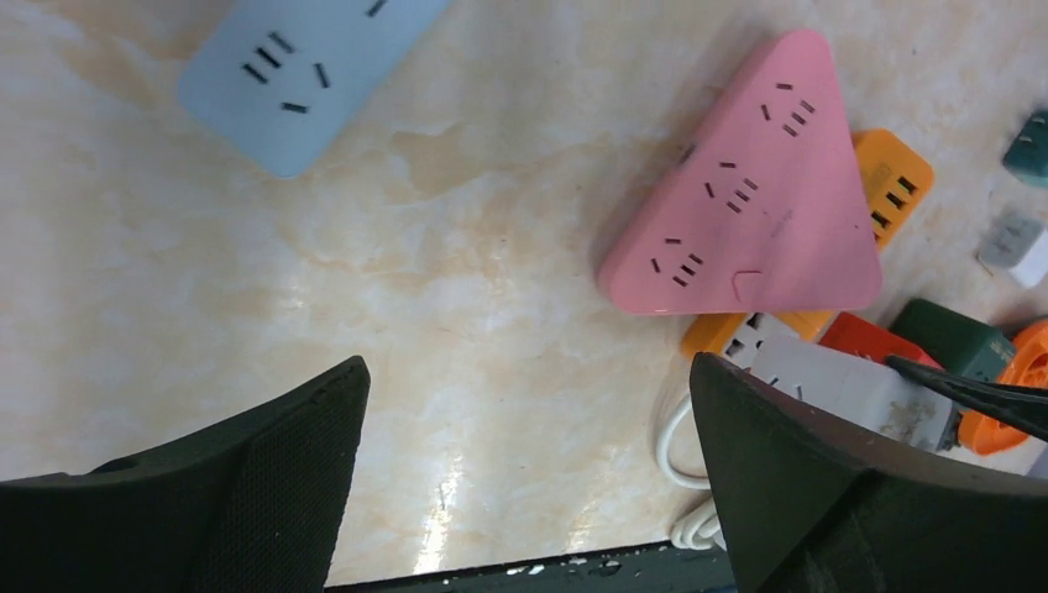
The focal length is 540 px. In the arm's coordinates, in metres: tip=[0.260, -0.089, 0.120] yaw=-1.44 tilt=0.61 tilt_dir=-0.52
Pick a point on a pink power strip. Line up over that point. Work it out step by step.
Pink power strip: pixel (748, 240)
Where the gripper would land: (438, 253)
Error right in the picture ≈ 0.139 m
Error up in the picture ≈ 0.003 m
Picture right, in the arm's axes = (cos(yaw), sin(yaw)) = (cos(-1.44), sin(-1.44)) = (0.130, -0.991)
Picture up, in the arm's axes = (-sin(yaw), cos(yaw)) = (0.991, 0.130)
Move = error right × picture right + error up × picture up = 0.139 × (0.130, -0.991) + 0.003 × (0.991, 0.130) = (0.021, -0.137) m
New position = tip + move = (0.260, -0.089) + (0.021, -0.137) = (0.281, -0.226) m
Length of the move = √(0.021² + (-0.137)²) = 0.139 m
Lined up already (within 0.02 m)? 0.139 ≥ 0.02, so no
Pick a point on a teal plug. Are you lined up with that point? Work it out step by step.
Teal plug: pixel (1020, 166)
Where the gripper would land: (438, 253)
Error right in the picture ≈ 0.406 m
Error up in the picture ≈ 0.019 m
Picture right, in the arm's axes = (cos(yaw), sin(yaw)) = (cos(-1.44), sin(-1.44)) = (0.130, -0.991)
Picture up, in the arm's axes = (-sin(yaw), cos(yaw)) = (0.991, 0.130)
Move = error right × picture right + error up × picture up = 0.406 × (0.130, -0.991) + 0.019 × (0.991, 0.130) = (0.072, -0.400) m
New position = tip + move = (0.260, -0.089) + (0.072, -0.400) = (0.332, -0.489) m
Length of the move = √(0.072² + (-0.400)²) = 0.406 m
Lined up (within 0.02 m)? 0.406 ≥ 0.02, so no
